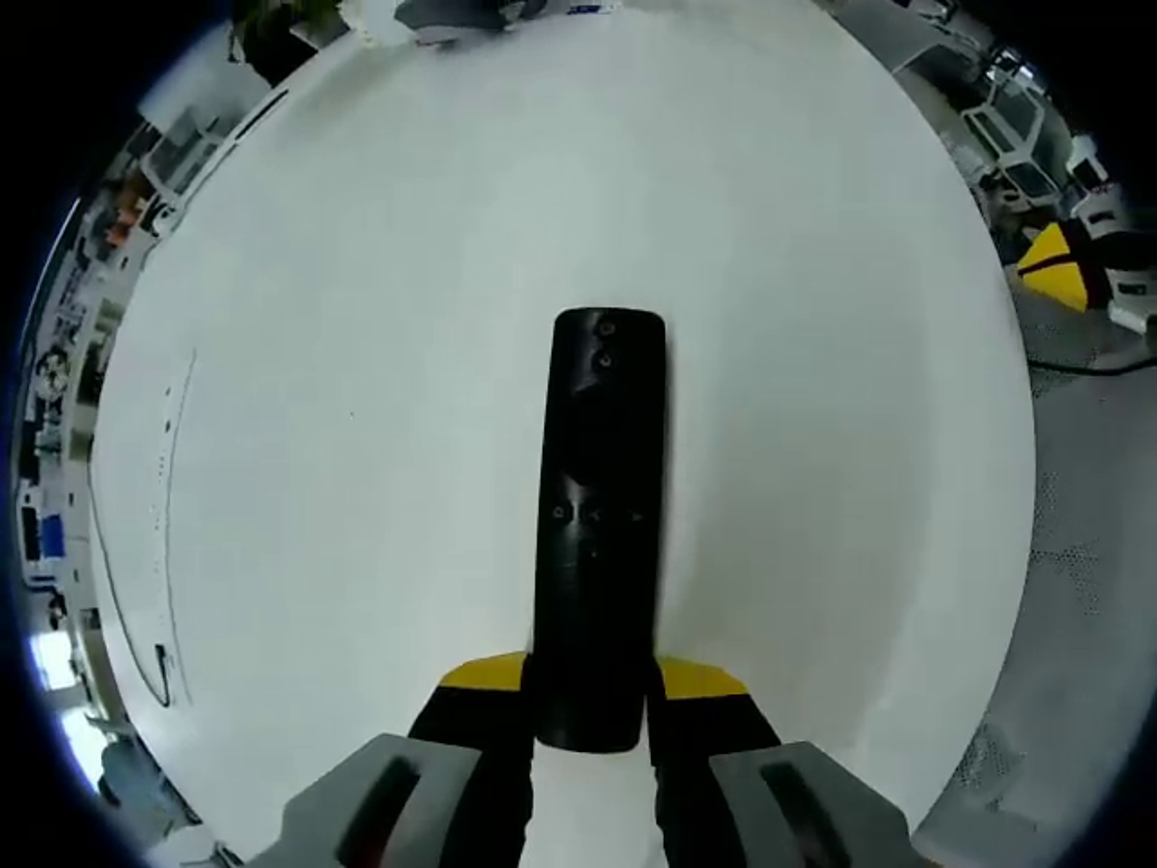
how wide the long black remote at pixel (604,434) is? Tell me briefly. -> Looks like 3.6cm.
